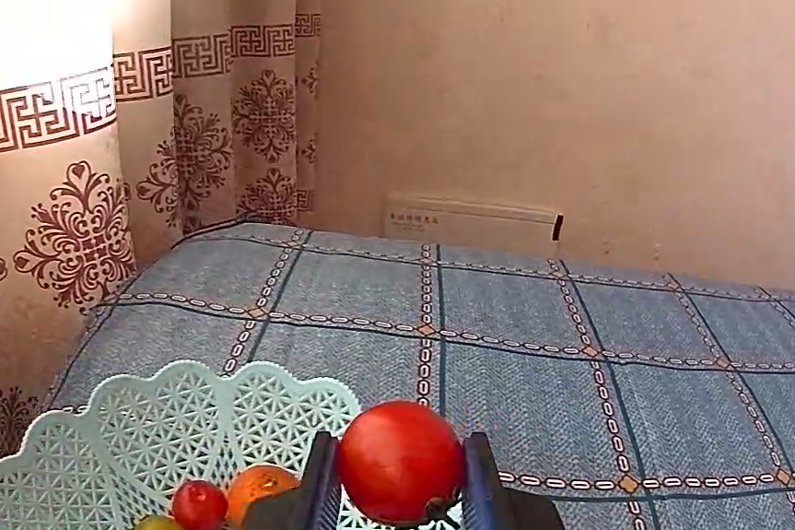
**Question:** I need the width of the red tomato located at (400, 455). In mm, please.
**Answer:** 26 mm.

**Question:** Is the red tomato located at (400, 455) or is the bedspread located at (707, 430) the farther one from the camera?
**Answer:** The bedspread.

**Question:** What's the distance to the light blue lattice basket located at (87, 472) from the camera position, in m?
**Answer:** 0.249 m.

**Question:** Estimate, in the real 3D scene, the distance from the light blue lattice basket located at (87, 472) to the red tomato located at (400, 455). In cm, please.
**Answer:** 21.4 cm.

